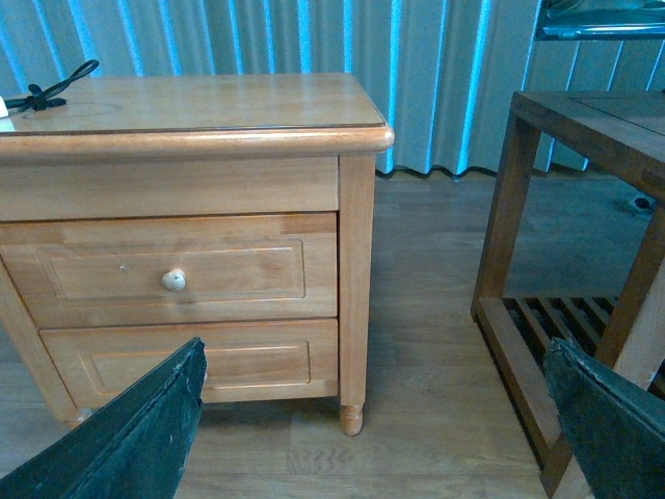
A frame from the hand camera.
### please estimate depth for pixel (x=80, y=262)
46.1 cm

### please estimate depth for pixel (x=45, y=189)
41.3 cm

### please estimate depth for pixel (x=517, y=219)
78.4 cm

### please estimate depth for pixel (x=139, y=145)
38.6 cm

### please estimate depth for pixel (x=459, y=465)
62.0 cm

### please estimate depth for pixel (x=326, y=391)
59.8 cm

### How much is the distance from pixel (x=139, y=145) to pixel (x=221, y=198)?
9.1 cm

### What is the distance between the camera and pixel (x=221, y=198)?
43.1 cm

